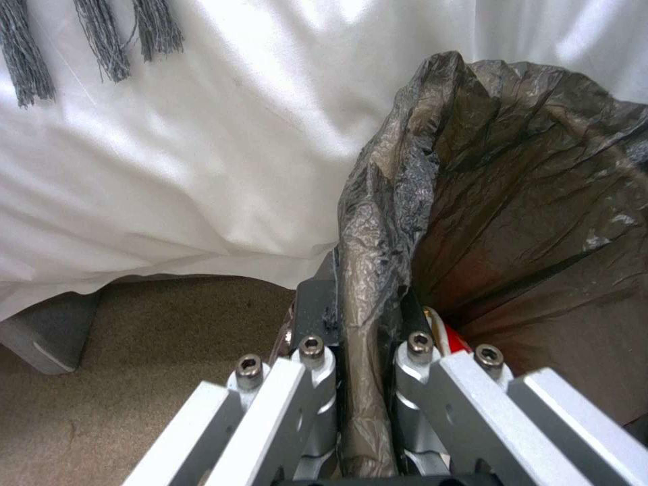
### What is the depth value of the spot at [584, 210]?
Around 20.2cm.

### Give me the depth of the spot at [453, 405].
Around 8.2cm.

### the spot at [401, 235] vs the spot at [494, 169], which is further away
The spot at [494, 169] is more distant.

